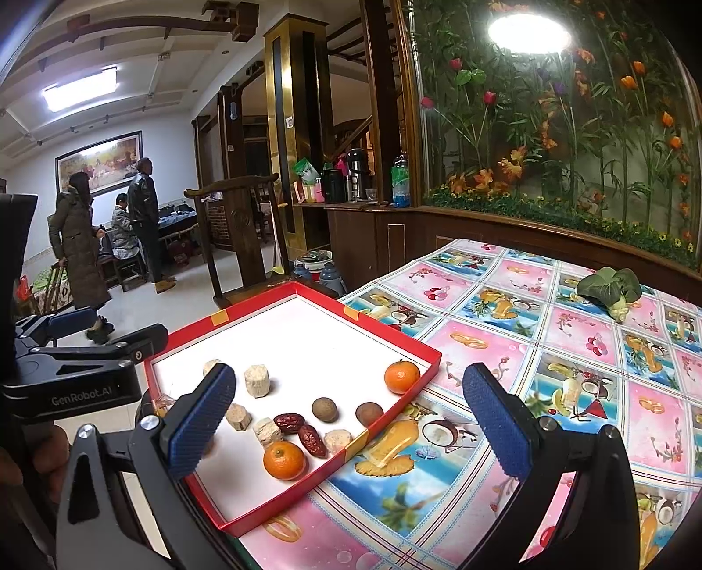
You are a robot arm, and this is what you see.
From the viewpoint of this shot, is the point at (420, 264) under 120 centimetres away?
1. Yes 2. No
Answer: 1
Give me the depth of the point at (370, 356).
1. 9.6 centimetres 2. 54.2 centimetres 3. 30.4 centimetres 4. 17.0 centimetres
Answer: 3
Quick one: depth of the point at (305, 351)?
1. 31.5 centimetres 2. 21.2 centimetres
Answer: 1
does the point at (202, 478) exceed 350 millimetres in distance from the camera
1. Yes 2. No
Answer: 2
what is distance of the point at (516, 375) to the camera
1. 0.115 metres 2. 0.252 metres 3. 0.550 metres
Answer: 2
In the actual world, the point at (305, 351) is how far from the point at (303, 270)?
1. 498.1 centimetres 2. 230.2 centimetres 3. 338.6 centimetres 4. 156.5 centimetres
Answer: 4
